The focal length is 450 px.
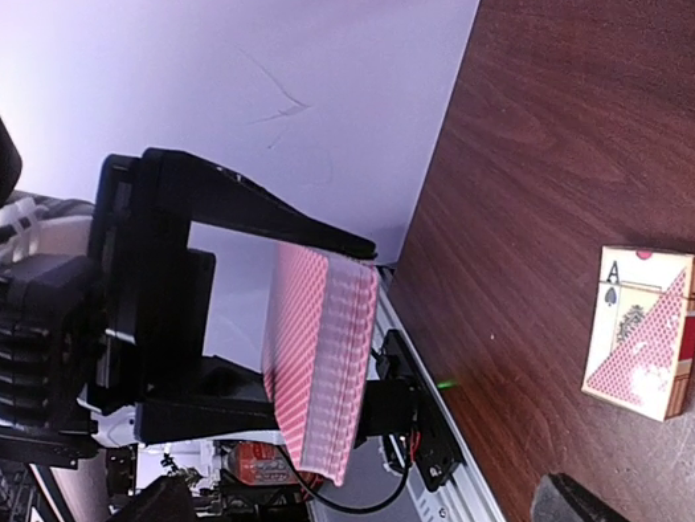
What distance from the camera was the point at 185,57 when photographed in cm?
43.1

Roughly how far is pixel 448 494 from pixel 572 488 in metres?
0.374

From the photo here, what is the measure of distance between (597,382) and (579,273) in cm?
8.1

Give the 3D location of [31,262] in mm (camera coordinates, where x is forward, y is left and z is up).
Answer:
(92, 78, 0)

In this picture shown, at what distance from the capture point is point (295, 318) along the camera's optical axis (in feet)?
0.469

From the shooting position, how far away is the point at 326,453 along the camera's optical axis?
0.118 m

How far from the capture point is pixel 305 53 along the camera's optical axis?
455mm

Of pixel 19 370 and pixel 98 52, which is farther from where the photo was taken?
pixel 98 52

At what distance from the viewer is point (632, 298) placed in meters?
0.220

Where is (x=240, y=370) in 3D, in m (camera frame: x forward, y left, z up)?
(0.198, 0.049, -0.050)

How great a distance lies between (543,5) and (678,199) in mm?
213

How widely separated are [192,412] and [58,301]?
0.085 metres

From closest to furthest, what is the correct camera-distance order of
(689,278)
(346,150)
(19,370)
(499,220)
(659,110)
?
(19,370)
(689,278)
(659,110)
(499,220)
(346,150)

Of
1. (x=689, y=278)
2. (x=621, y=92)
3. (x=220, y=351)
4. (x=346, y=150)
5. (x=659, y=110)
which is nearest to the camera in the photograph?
(x=689, y=278)

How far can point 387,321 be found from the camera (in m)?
0.578

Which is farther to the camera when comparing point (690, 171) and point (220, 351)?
point (220, 351)

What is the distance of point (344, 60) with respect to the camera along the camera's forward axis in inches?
18.28

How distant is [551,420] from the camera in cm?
29.4

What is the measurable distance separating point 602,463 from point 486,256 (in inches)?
8.11

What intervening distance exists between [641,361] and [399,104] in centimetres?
39.4

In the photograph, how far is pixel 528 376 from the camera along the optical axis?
324mm

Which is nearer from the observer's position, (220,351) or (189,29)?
(189,29)

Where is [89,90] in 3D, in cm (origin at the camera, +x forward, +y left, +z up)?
(42.4, 29.0, 19.2)
